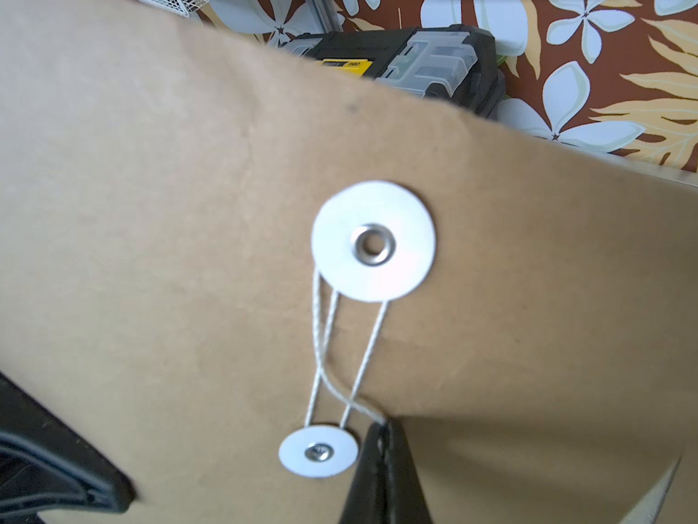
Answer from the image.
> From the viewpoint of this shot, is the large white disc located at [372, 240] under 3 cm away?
No
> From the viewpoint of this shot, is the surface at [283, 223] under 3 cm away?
No
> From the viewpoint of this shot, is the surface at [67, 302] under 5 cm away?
No
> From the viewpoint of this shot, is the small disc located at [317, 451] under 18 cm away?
Yes
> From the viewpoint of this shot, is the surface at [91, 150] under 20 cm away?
Yes
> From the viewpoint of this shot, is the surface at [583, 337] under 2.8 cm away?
No
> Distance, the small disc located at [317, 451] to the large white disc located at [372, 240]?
6.5 cm
